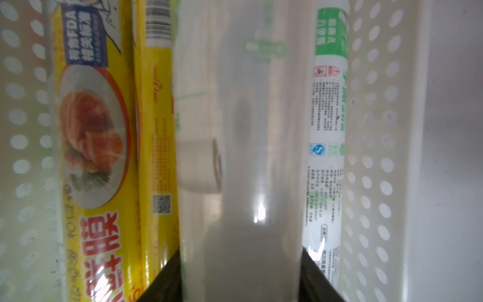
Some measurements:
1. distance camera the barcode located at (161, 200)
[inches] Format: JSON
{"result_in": 3.7}
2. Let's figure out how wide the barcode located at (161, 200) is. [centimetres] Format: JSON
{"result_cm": 1.0}
